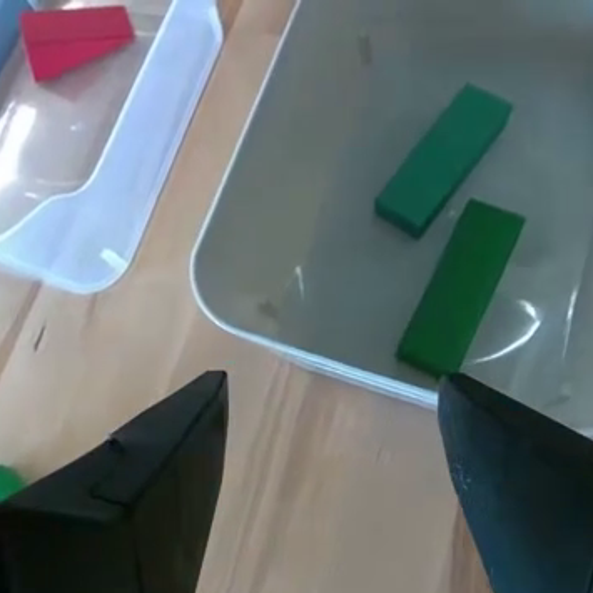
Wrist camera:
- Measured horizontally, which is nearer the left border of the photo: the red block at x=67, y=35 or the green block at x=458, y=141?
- The red block.
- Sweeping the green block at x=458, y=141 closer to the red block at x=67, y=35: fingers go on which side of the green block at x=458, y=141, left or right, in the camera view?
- Right.
